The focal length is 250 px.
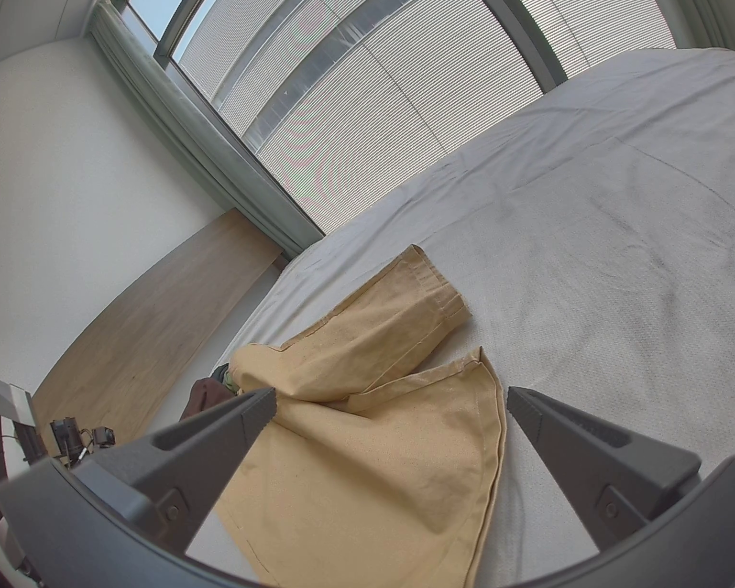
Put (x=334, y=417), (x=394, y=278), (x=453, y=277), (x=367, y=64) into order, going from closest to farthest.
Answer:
(x=334, y=417) → (x=453, y=277) → (x=394, y=278) → (x=367, y=64)

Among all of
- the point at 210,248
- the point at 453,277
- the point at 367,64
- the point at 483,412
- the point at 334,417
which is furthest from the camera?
the point at 210,248

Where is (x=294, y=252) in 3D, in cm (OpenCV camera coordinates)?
(-42.9, -23.6, 141.6)

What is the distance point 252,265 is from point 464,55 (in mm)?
1421

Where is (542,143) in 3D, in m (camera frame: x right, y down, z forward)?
(0.340, -0.289, 0.358)

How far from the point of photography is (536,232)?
23.5 centimetres

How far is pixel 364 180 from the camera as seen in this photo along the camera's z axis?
116.7cm

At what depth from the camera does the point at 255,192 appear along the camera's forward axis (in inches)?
46.58

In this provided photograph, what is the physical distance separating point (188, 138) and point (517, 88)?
1.665m

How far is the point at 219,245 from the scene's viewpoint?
1159mm

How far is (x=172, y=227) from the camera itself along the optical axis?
106.3cm

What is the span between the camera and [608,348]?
0.115m

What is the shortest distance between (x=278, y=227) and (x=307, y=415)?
1268 millimetres

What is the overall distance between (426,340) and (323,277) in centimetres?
51.9

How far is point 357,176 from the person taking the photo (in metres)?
1.160

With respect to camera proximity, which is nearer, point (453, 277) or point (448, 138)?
point (453, 277)

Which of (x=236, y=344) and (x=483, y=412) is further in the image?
(x=236, y=344)

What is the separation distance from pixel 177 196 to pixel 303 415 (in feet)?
4.856

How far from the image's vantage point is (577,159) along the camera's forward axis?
0.821 ft

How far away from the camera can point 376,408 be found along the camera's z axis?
23.0cm

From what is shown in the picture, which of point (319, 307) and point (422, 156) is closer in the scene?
point (319, 307)

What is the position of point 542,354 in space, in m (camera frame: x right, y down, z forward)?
(0.125, 0.047, 0.153)

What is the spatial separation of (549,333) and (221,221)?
147.2cm
